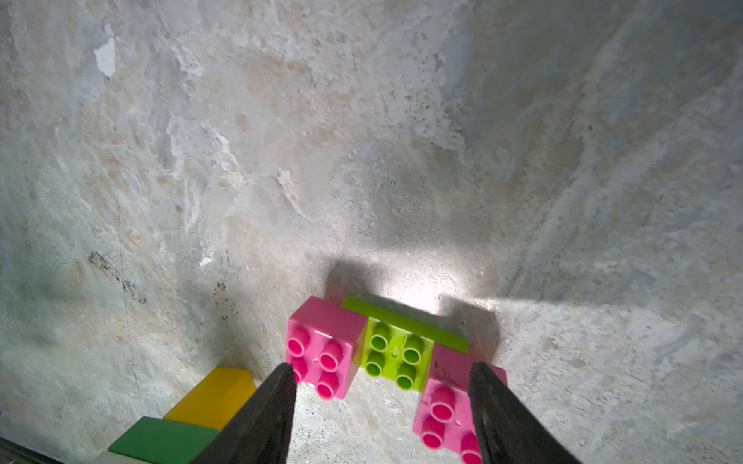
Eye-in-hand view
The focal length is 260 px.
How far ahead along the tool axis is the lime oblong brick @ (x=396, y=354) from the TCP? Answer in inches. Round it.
1 in

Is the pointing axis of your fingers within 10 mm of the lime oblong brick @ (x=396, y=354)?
no

